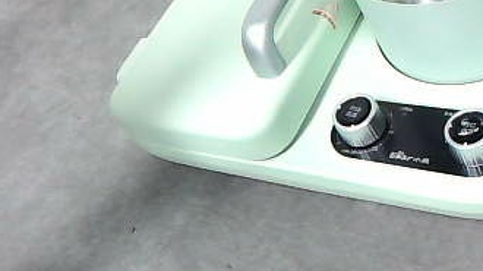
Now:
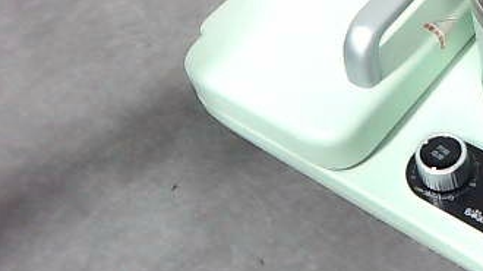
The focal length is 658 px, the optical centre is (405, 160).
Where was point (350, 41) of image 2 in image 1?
[247, 40]
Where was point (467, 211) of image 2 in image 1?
[391, 155]
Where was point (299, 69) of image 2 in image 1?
[212, 82]
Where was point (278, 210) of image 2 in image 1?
[233, 218]
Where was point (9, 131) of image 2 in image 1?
out of view
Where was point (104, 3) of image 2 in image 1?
[28, 95]
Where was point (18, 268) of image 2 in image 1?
out of view
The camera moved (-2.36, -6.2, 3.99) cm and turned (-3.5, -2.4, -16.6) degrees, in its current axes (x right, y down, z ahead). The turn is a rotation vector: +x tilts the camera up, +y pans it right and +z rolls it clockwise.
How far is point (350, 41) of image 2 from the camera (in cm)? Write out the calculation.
In image 1: (247, 40)
Lens distortion: small
Corrected for the turn = (247, 40) rotated by (3.5, 2.4, 16.6) degrees = (320, -37)
Shift in y = -37 - 41 = -78 px
Pixels from centre = -37 - 160 = -197 px
Depth = (focal length * move down - pixels from centre * move ahead) / shift = (658 * (-6.2) - (-197) * 3.99) / (-78) = (-4079.6 - (-786.03)) / (-78) = -3293.57 / (-78) = 42.2 cm
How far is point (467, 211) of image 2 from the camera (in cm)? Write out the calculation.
In image 1: (391, 155)
Lens distortion: small
Corrected for the turn = (391, 155) rotated by (3.5, 2.4, 16.6) degrees = (426, 115)
Shift in y = 115 - 211 = -96 px
Pixels from centre = 115 - 160 = -45 px
Depth = (focal length * move down - pixels from centre * move ahead) / shift = (658 * (-6.2) - (-45) * 3.99) / (-96) = (-4079.6 - (-179.55)) / (-96) = -3900.05 / (-96) = 40.6 cm
